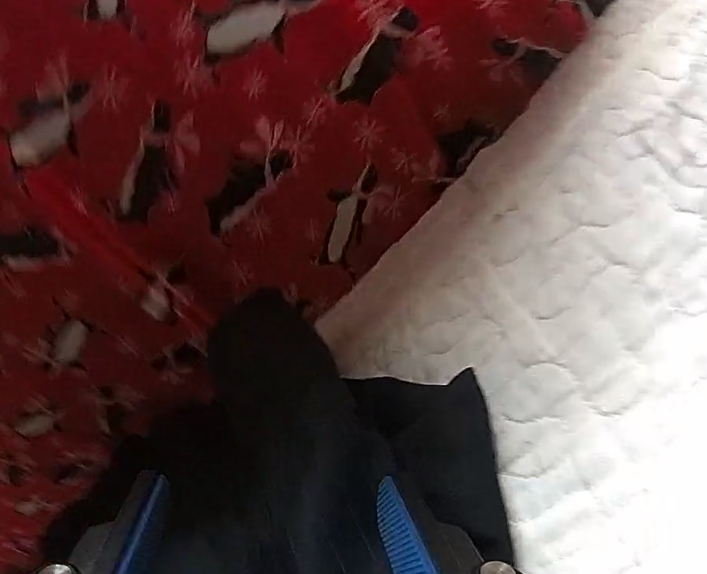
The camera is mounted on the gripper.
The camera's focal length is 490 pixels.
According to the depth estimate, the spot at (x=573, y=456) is fourteen centimetres from the camera.
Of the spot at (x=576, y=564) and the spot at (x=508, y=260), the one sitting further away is the spot at (x=508, y=260).
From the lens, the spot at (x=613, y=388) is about fourteen centimetres away.
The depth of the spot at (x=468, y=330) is twenty centimetres.
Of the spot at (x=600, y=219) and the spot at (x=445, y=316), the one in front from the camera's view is the spot at (x=600, y=219).
